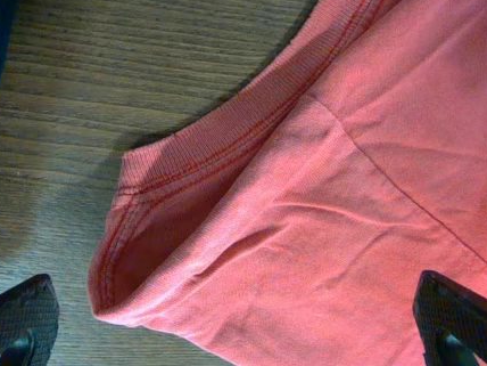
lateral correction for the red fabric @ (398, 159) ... right
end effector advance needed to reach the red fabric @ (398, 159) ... 7.7 centimetres
